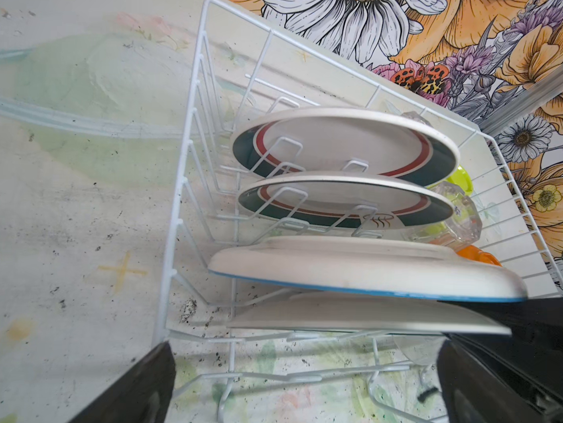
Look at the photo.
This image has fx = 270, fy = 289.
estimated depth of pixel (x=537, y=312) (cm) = 13.9
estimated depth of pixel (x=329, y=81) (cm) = 48.1
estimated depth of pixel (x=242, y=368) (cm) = 23.6
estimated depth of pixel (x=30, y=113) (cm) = 25.3
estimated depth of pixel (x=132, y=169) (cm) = 26.8
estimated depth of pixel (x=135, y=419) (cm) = 7.9
